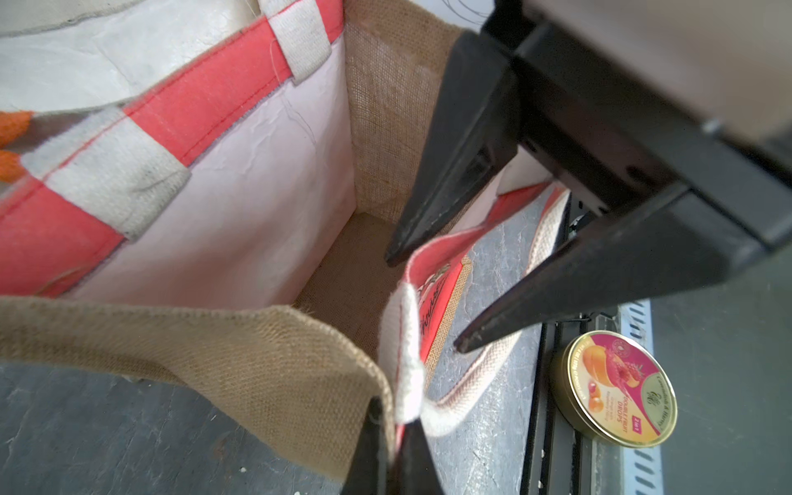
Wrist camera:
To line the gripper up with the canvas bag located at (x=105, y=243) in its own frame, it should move 4.2 inches left and 1.7 inches up.
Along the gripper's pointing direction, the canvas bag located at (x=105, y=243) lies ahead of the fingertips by 1.2 inches.
